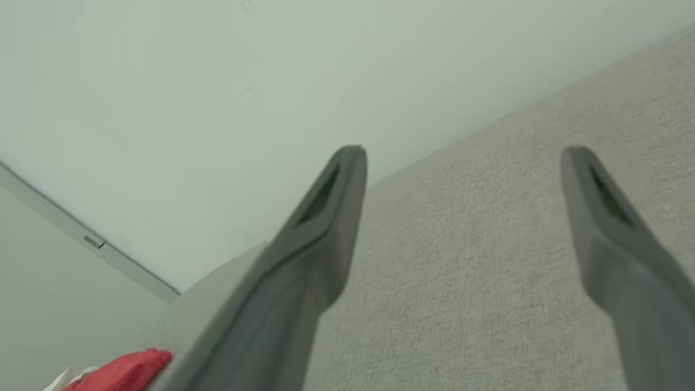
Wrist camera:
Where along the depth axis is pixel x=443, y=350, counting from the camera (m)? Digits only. 0.295
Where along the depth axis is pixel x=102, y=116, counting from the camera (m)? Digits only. 0.901
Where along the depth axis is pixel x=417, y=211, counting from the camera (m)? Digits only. 0.436
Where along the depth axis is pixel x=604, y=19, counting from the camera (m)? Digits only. 0.525
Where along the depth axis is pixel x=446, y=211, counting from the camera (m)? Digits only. 0.399
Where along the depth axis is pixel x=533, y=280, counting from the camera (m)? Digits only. 0.277
